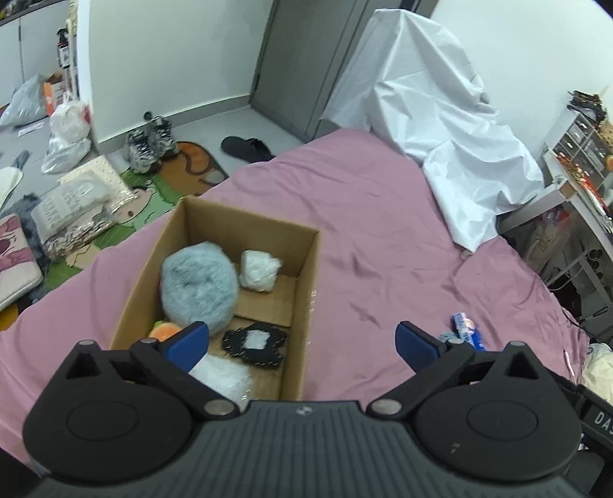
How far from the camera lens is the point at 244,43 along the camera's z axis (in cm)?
113.5

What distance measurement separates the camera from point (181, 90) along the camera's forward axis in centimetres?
110.2

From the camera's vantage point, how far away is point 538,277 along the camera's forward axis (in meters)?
0.51

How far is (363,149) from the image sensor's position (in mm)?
595

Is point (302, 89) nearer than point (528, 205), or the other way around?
point (528, 205)

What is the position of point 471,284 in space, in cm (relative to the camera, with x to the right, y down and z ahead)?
(29.6, 4.9, 43.7)

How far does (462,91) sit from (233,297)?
0.84m

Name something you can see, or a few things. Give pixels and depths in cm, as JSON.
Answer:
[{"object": "orange plush", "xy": [165, 329], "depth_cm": 24.3}, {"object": "cardboard box", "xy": [306, 291], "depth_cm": 26.5}, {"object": "fluffy grey-blue plush", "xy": [197, 289], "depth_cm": 24.9}, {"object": "pink bedsheet", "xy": [375, 229], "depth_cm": 45.2}, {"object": "black slipper", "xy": [247, 147], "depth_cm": 114.5}]

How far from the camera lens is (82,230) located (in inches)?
28.37

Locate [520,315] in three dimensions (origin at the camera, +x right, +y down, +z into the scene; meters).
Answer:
(0.423, 0.116, 0.428)

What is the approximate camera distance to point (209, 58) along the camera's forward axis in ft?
3.52

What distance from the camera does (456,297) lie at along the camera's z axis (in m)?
0.41

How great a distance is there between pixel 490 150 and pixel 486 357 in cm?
75.9

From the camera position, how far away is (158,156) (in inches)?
38.82

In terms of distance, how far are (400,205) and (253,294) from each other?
0.34 m

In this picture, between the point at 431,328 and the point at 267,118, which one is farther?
the point at 267,118

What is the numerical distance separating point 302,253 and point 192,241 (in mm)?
132
